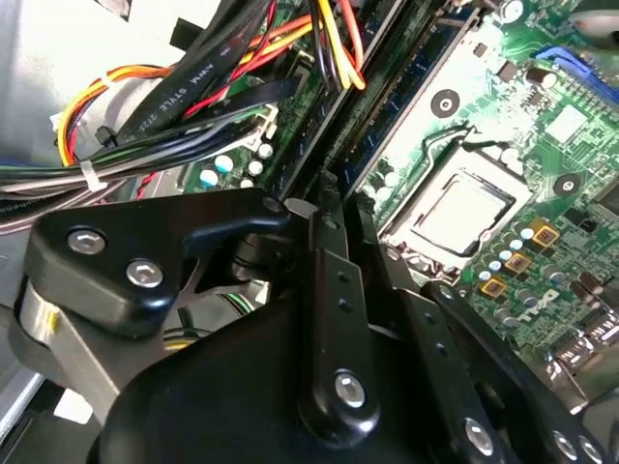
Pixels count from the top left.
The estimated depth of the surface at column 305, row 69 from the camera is five inches.
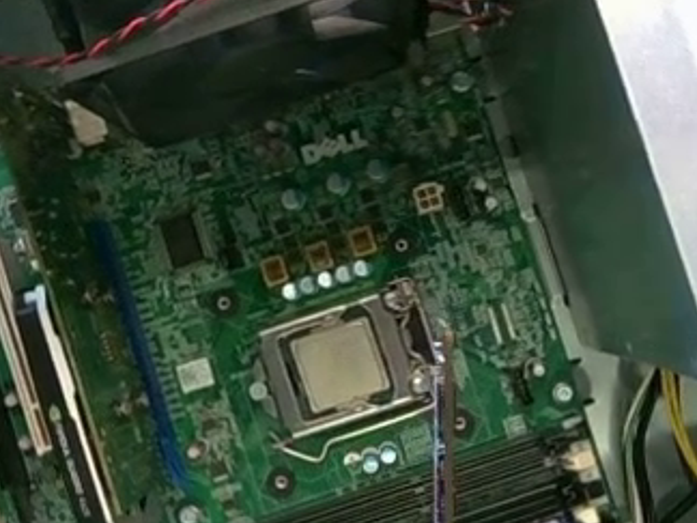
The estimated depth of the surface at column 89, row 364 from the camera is eleven inches.
